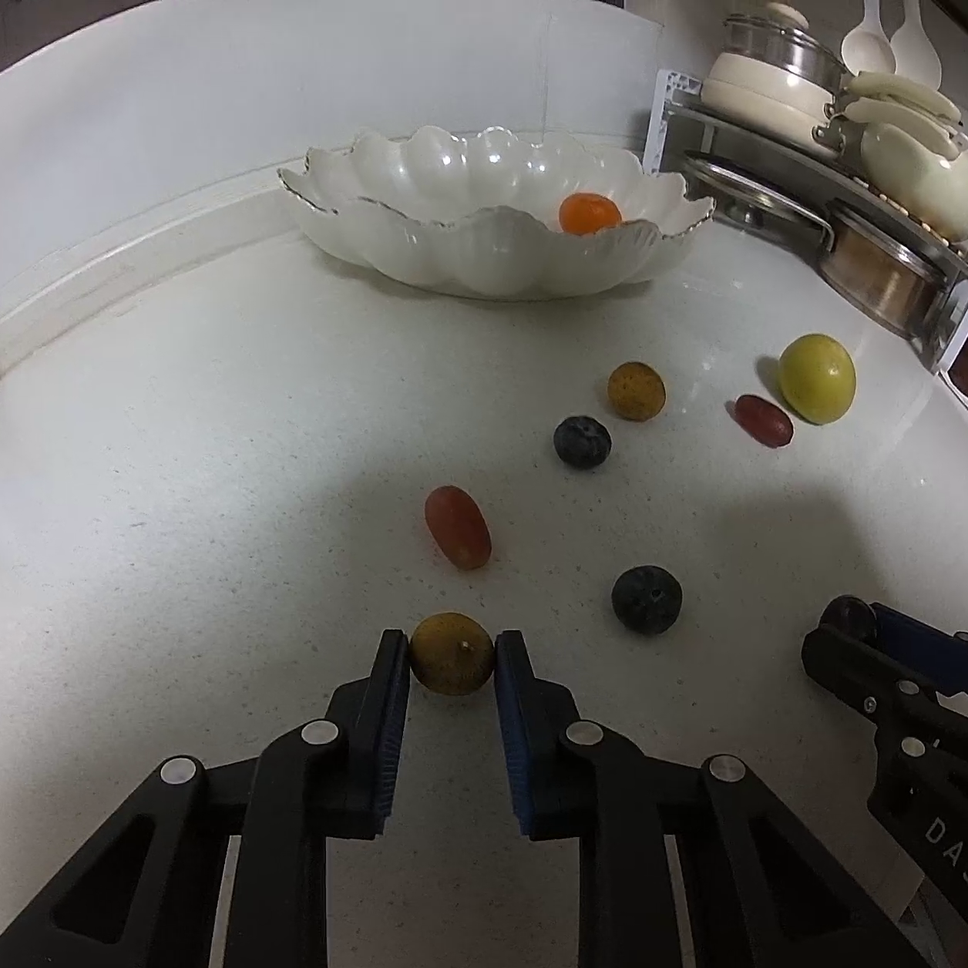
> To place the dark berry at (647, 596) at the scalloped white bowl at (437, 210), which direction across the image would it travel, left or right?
left
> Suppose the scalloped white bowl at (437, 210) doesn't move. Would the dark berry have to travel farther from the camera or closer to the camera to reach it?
farther
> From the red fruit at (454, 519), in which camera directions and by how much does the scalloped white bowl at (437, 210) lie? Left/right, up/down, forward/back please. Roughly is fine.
left 1 centimetre, then up 25 centimetres, then forward 17 centimetres
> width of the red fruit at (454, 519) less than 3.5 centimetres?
yes
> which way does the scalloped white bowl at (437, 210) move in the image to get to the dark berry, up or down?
down
